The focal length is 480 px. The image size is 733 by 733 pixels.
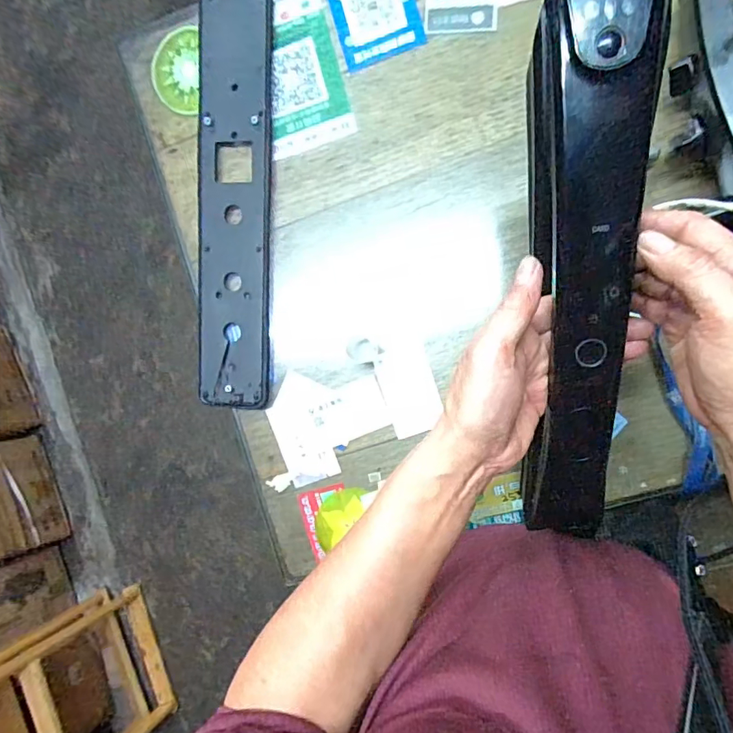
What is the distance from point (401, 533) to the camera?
287 millimetres

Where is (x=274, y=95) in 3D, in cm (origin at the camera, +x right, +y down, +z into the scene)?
(-9.1, -27.7, 53.7)

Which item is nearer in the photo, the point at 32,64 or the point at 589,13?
the point at 589,13

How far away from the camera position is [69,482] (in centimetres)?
160.3

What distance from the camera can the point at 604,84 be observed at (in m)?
0.262

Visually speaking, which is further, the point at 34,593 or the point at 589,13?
the point at 34,593

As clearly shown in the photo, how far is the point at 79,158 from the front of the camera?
188.2cm

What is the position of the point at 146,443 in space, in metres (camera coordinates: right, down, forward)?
(-0.687, 0.252, 1.568)

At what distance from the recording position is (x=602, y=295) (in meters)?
0.291

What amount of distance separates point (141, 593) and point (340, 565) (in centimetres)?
150.8

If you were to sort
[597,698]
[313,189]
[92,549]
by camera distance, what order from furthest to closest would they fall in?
1. [92,549]
2. [313,189]
3. [597,698]

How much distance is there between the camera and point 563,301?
11.82 inches

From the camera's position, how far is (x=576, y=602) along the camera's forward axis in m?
0.277

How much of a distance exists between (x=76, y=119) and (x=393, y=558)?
6.991ft

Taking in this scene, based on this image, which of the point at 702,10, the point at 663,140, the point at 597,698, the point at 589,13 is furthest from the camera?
the point at 663,140

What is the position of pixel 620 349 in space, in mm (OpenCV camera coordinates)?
(166, -10, 301)

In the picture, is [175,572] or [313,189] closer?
[313,189]

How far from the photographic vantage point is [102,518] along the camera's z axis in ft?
5.191

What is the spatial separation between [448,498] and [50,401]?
5.818ft

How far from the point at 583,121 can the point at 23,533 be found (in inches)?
69.55

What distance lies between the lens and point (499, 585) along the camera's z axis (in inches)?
12.23

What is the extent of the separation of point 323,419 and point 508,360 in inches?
10.76

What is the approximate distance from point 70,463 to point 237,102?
1502 mm
